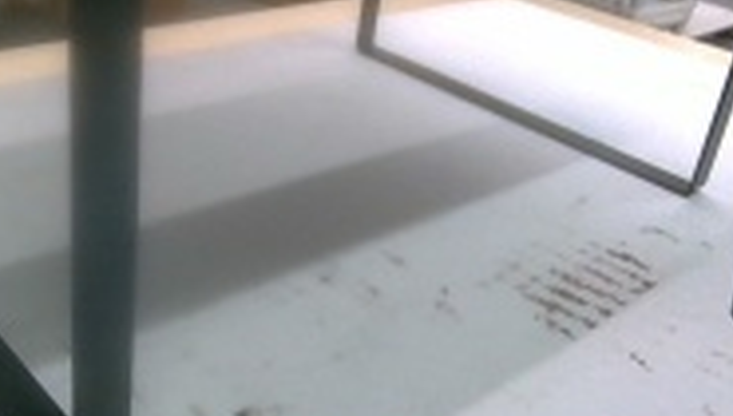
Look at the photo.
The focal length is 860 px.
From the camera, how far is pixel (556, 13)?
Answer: 67.7 cm
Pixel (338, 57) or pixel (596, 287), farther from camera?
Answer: pixel (338, 57)
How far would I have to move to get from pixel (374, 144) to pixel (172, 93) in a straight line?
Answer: 10.6 cm
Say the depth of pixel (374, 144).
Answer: 41.4 cm
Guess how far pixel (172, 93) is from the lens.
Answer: 42.6 cm
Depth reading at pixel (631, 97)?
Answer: 53.1 cm
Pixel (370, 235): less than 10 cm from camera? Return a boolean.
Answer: false
